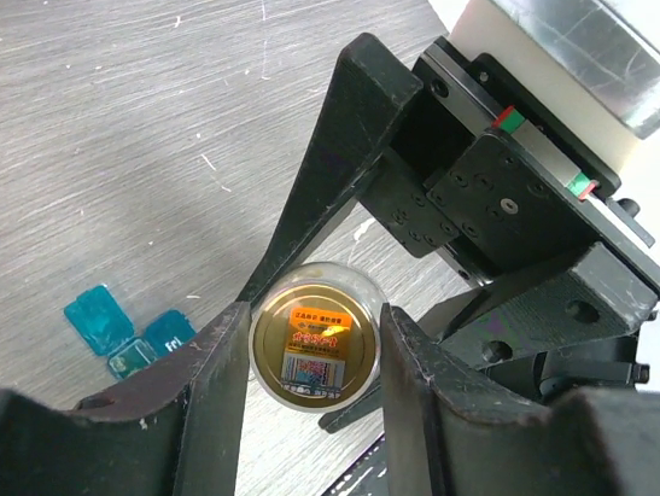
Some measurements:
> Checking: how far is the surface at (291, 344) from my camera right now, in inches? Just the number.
5.4
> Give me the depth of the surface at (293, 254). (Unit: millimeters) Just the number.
164
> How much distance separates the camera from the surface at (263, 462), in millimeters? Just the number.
91
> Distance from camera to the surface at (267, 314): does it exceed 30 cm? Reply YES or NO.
NO
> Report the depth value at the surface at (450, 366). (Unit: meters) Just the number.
0.094
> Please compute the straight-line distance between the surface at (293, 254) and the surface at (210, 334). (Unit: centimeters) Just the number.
5.8
